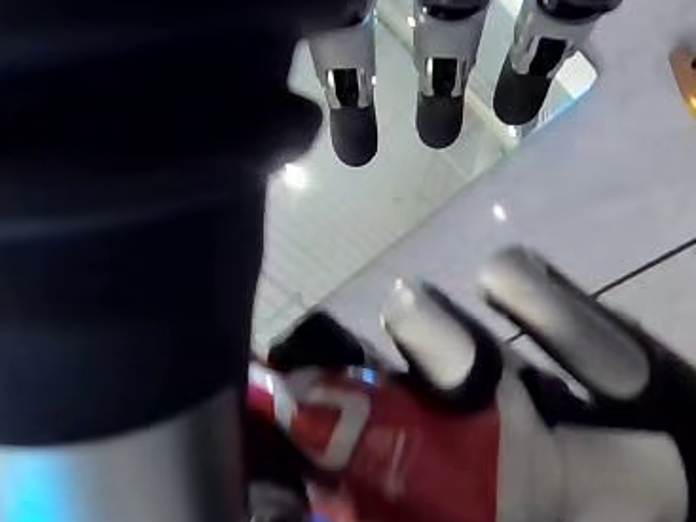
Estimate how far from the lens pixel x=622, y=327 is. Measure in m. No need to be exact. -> About 0.14 meters
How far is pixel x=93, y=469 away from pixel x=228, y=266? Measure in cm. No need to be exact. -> About 3 centimeters
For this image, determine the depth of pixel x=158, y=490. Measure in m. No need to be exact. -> About 0.07 meters
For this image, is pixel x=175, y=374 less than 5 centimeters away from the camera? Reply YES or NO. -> NO
